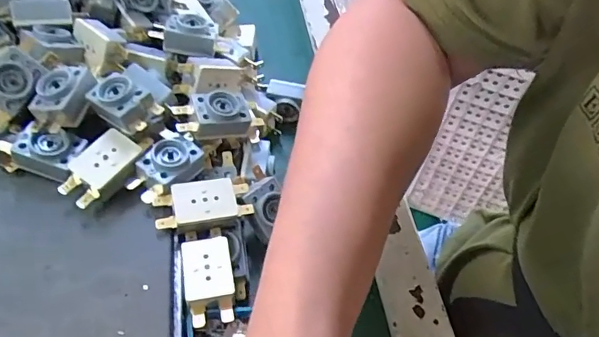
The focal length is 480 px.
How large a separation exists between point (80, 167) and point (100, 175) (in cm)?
1.3

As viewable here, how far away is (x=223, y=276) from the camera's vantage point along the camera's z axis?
270 mm

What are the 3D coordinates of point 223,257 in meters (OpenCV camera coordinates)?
(-0.045, 0.052, 0.279)

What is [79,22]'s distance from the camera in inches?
13.06

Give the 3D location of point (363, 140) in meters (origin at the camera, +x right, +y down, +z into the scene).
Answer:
(0.029, -0.013, 0.214)

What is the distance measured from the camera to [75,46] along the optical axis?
330mm

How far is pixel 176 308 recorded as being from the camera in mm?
272

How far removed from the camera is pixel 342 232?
18.7 cm

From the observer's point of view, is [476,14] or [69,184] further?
[69,184]

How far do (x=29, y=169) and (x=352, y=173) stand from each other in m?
0.217

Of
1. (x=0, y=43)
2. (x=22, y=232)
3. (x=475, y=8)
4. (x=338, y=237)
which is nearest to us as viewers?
(x=338, y=237)

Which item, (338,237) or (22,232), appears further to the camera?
(22,232)

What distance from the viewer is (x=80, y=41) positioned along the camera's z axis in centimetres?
33.4

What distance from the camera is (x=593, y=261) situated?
0.226 metres

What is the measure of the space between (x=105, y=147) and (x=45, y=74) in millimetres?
63

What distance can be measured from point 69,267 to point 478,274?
273 millimetres

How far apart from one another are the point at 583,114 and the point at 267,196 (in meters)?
0.185

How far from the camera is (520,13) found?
23.2 cm

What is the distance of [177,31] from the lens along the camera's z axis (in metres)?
0.347

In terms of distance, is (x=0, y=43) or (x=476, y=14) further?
(x=0, y=43)

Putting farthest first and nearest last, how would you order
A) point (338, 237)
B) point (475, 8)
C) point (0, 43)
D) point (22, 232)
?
1. point (0, 43)
2. point (22, 232)
3. point (475, 8)
4. point (338, 237)

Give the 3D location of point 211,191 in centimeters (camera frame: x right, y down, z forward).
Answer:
(-5.5, 1.4, 29.8)

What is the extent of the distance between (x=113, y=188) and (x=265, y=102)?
0.137m
